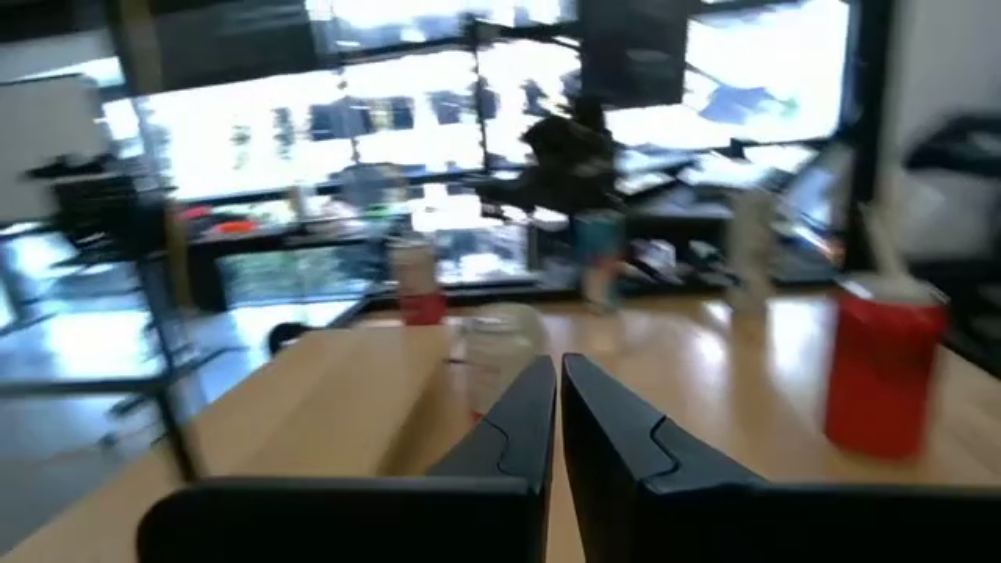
the red can at pixel (x=892, y=310) overall length - 4.8 in.
